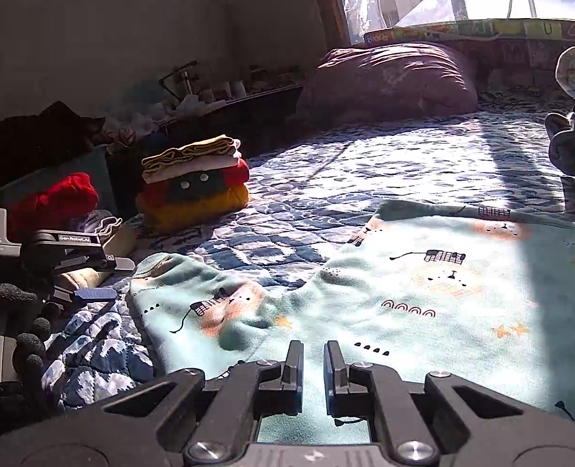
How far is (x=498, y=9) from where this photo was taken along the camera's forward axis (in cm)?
119.2

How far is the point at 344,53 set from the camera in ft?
4.37

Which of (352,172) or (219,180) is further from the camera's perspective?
(352,172)

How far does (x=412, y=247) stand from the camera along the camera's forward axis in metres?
0.34

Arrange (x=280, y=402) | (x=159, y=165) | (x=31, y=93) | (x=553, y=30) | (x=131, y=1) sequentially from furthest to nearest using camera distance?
1. (x=131, y=1)
2. (x=31, y=93)
3. (x=553, y=30)
4. (x=159, y=165)
5. (x=280, y=402)

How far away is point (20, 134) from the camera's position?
1042mm

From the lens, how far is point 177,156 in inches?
22.15

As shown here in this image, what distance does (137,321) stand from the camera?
34.3 centimetres

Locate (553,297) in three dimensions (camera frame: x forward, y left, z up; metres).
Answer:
(0.217, -0.208, -0.046)

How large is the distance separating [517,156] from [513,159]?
0.03 meters

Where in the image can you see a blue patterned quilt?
(363, 162)

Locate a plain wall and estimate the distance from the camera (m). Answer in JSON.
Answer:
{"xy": [101, 14], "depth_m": 1.461}

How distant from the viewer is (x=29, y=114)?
50.09 inches

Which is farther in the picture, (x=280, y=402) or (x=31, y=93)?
(x=31, y=93)

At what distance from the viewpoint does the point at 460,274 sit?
279 millimetres

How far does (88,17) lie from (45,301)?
6.110 ft

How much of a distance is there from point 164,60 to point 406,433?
2152 millimetres

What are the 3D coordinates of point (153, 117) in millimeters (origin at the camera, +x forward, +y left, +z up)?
(1488, 616, 541)

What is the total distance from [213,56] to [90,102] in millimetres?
881
